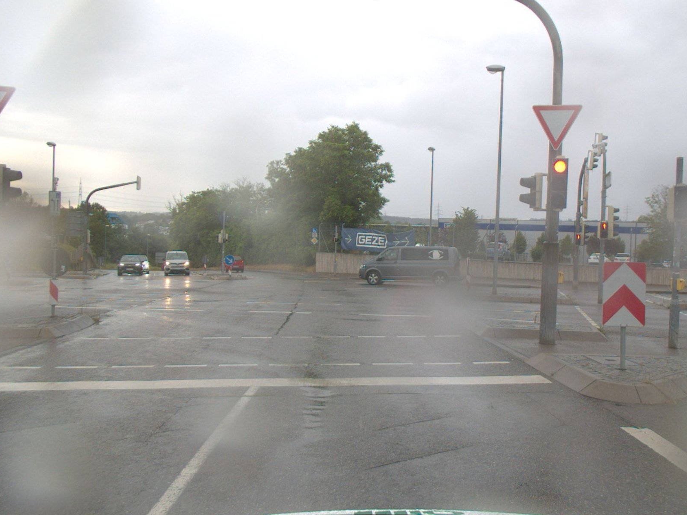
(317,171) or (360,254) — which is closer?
(360,254)

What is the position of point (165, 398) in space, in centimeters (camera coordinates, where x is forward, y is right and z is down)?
(727, -184, 140)

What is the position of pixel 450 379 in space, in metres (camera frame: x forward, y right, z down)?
(8.47, 1.31, 1.42)

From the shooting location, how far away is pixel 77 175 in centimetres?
1198

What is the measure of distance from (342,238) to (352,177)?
5491 millimetres

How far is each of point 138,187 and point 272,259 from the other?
2832cm

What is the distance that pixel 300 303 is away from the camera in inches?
838

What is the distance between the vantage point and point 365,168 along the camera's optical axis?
56650mm

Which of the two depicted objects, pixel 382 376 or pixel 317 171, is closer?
pixel 382 376

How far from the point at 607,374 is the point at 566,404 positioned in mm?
597

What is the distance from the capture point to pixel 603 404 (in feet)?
27.1

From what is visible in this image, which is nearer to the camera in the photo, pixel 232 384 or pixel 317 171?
pixel 232 384

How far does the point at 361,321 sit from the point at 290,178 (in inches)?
1887

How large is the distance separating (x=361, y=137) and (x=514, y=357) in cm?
4507

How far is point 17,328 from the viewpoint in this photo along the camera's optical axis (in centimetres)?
1218

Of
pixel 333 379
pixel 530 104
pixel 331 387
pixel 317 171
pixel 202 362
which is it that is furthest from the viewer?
pixel 317 171

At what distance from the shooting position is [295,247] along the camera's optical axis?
65.6m

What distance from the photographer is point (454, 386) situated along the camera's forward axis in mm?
8205

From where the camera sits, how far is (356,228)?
5669 cm

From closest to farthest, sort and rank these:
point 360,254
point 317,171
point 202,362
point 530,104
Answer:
point 202,362 → point 530,104 → point 360,254 → point 317,171

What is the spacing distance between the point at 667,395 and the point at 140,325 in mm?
10858

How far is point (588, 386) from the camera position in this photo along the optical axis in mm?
8043

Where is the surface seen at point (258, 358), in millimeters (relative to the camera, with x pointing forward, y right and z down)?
(9970, -1211, 1370)
